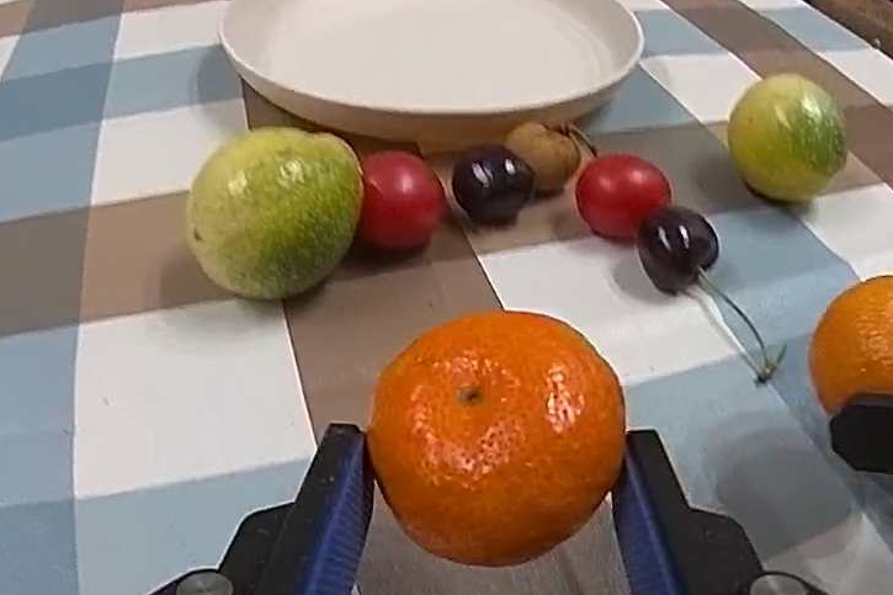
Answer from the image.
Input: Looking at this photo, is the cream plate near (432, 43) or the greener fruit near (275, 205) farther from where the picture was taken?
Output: the cream plate
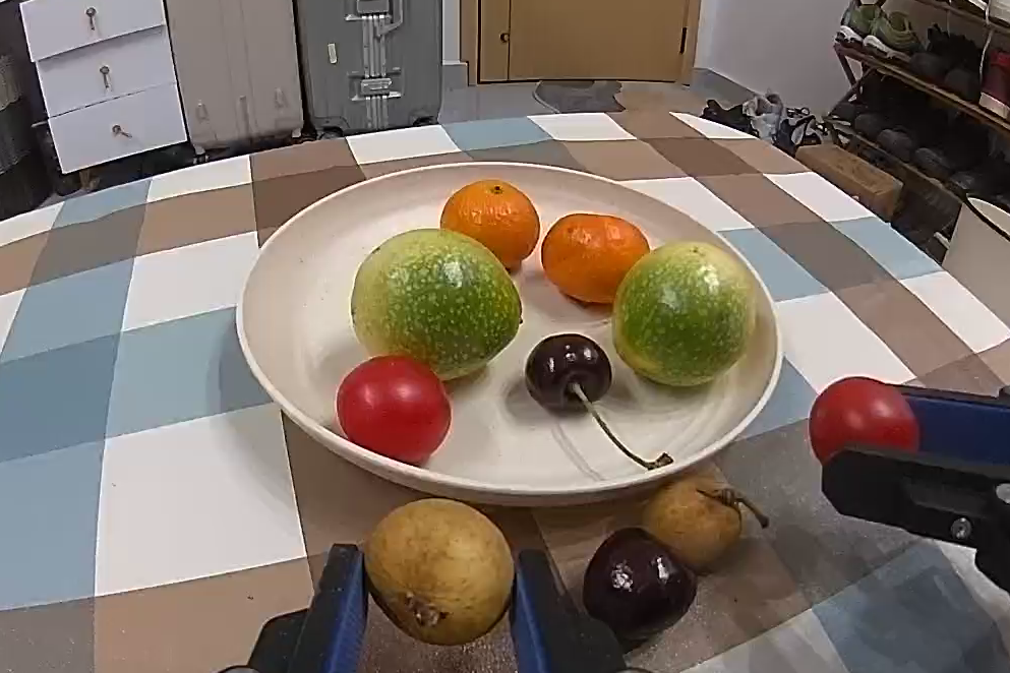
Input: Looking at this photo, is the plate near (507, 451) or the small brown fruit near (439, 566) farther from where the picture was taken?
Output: the plate
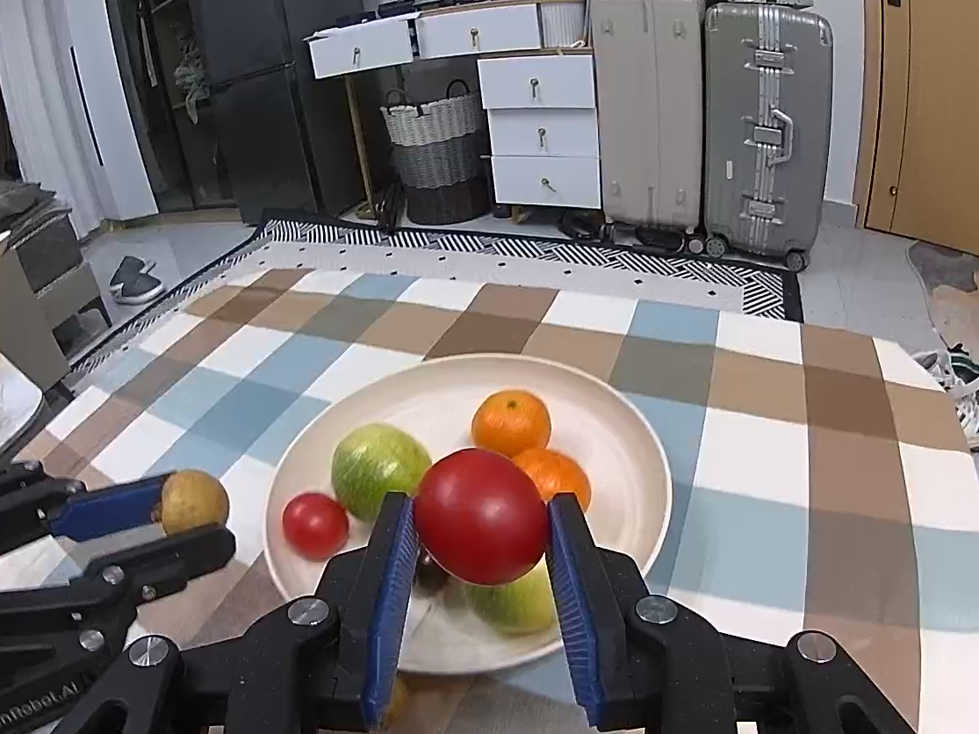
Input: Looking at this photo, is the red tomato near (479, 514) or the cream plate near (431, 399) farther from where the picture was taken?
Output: the cream plate
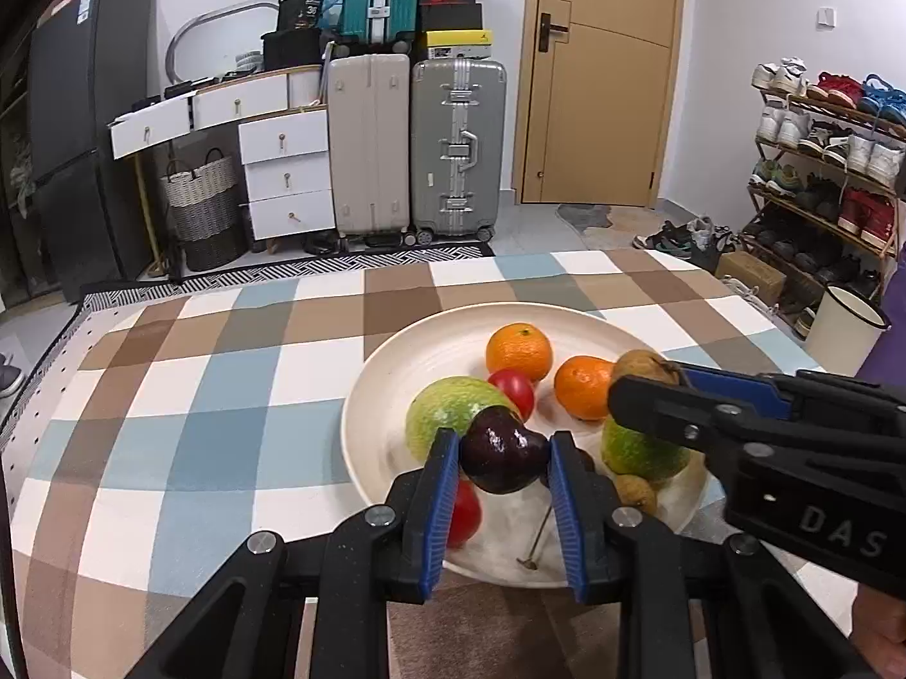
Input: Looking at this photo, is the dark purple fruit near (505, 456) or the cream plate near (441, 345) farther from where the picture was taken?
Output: the cream plate
